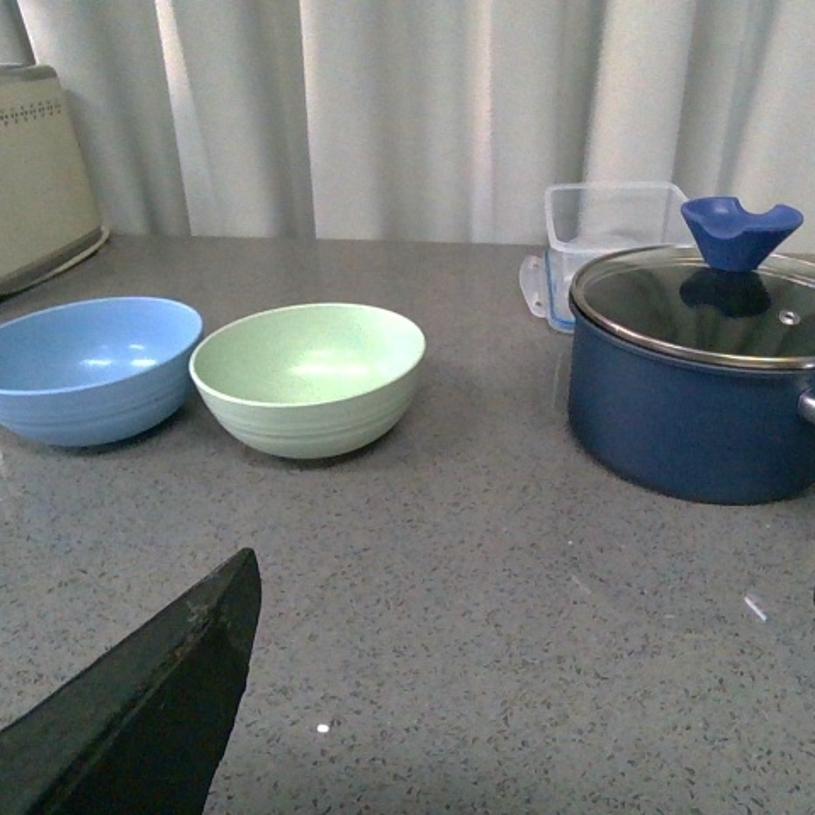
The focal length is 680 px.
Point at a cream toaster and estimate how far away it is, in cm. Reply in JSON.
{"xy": [14, 216], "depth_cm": 61.3}
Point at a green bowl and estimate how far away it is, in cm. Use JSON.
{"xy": [311, 381], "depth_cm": 45.2}
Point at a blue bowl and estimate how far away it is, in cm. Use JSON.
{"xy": [85, 398], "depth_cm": 35.6}
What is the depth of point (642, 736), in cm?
24.5
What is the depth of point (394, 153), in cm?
74.2
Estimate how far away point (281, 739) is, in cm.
24.4
